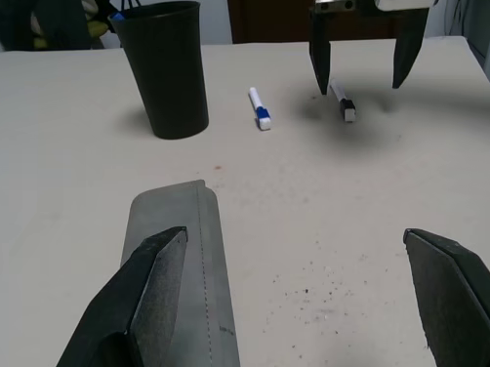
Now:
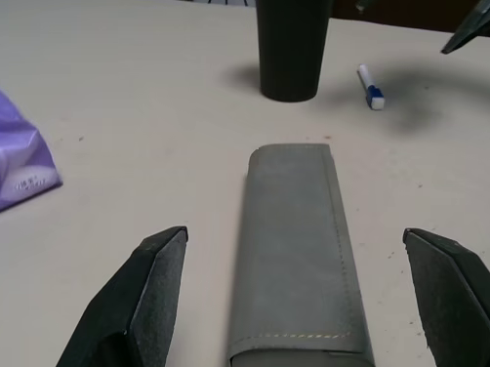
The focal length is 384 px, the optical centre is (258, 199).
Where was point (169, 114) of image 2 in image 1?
[58, 174]
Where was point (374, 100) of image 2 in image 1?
[261, 120]
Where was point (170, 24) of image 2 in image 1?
[64, 77]
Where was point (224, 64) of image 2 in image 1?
[119, 110]
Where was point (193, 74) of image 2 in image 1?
[86, 126]
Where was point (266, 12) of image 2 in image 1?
[135, 56]
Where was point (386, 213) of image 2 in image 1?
[273, 235]
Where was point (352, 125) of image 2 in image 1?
[243, 150]
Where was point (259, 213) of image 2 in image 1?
hidden
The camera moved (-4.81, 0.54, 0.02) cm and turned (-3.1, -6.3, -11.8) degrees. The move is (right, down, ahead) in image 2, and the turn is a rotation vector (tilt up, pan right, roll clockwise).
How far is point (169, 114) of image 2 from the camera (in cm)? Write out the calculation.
In image 1: (58, 174)
Lens distortion: small
With the camera's turn undone = (58, 174) rotated by (3.1, 6.3, 11.8) degrees = (118, 120)
Parallax in x = 118 − 169 = -51 px
Pixels from centre = 118 − 258 = -140 px
Depth = (focal length × move right − pixels from centre × move ahead) ÷ parallax = (384 × (-4.81) − (-140) × 0.02) ÷ (-51) = (-1847.04 − (-2.8)) ÷ (-51) = -1844.24 ÷ (-51) = 36.2 cm
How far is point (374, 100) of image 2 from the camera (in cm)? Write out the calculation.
In image 1: (261, 120)
Lens distortion: small
With the camera's turn undone = (261, 120) rotated by (3.1, 6.3, 11.8) degrees = (322, 104)
Parallax in x = 322 − 374 = -52 px
Pixels from centre = 322 − 258 = 64 px
Depth = (focal length × move right − pixels from centre × move ahead) ÷ parallax = (384 × (-4.81) − 64 × 0.02) ÷ (-52) = (-1847.04 − 1.28) ÷ (-52) = -1848.32 ÷ (-52) = 35.5 cm
